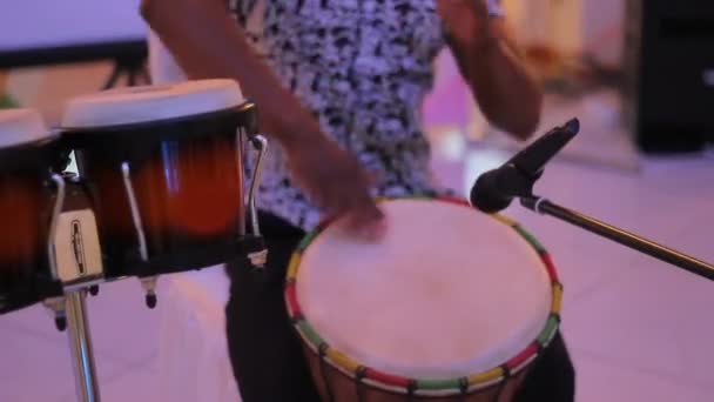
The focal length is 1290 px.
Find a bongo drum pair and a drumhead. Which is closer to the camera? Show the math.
Bongo drum pair: at (166, 172), depth ≈ 126.9 cm
Drumhead: at (425, 292), depth ≈ 143.0 cm
Depths: 126.9 < 143.0
Closer: bongo drum pair
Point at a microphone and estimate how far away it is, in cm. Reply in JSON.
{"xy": [520, 171], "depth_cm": 130.2}
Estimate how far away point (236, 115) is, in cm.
128.3
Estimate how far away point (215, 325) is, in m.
1.64
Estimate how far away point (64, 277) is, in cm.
126.5
